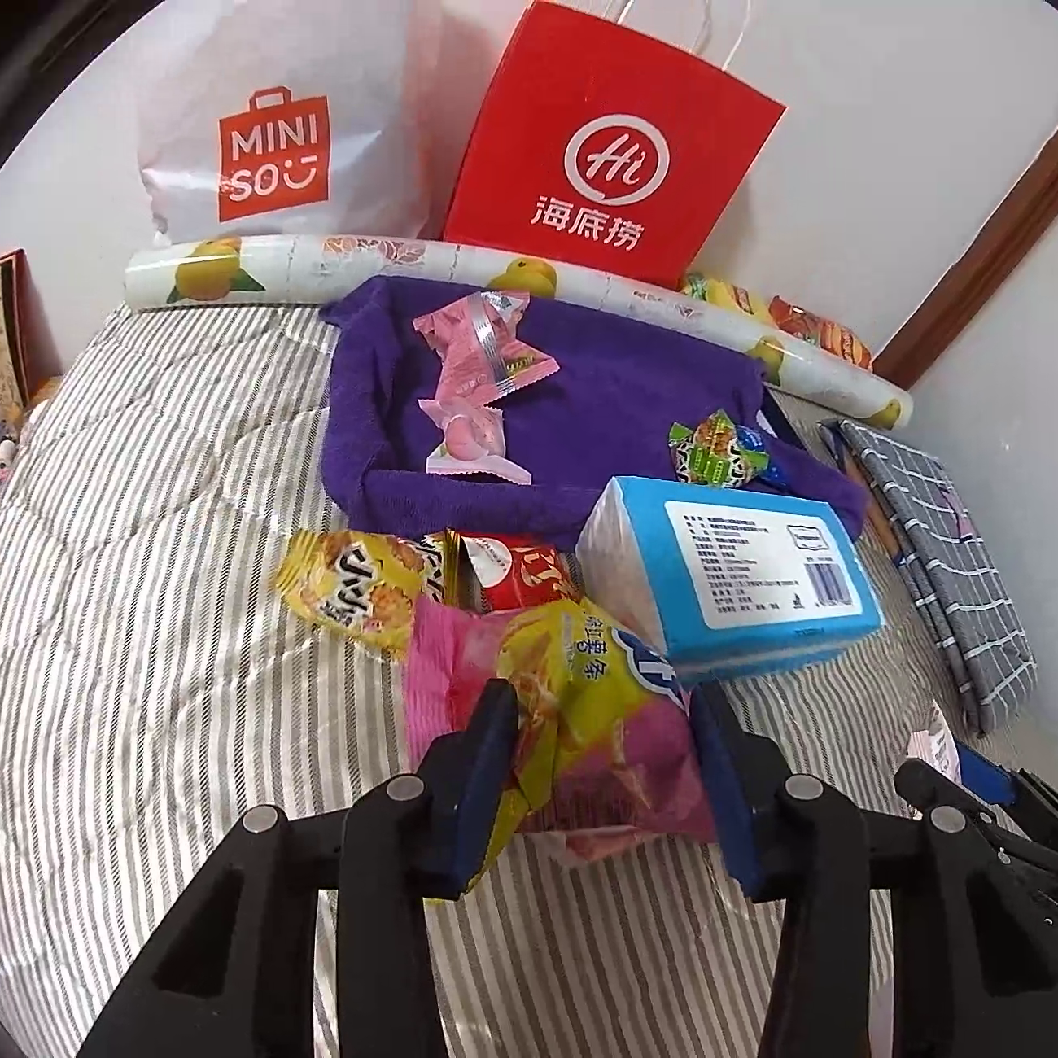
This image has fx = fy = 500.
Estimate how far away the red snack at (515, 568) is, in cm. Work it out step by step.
Real size ≈ 4.0 cm
Edge pixels: (473, 576), (561, 560)
Apparent size = √((561 − 473)² + (576 − 560)²) = 89 px
Depth = focal length × real size ÷ apparent size = 500 × 4.0 ÷ 89 = 22.5 cm
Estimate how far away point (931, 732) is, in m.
0.190
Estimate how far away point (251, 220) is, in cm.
22.9
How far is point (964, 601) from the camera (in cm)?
38.9
